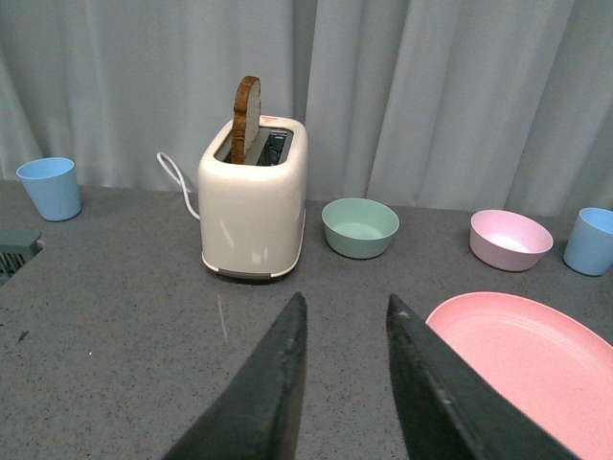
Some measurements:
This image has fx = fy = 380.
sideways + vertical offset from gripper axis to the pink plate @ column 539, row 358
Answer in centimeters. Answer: Shift 25.5 cm to the right and 26.8 cm down.
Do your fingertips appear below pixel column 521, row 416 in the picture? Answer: No.
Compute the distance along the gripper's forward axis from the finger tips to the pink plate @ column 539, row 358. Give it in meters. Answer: Looks like 0.222 m.
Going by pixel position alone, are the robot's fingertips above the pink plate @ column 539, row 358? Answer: Yes.
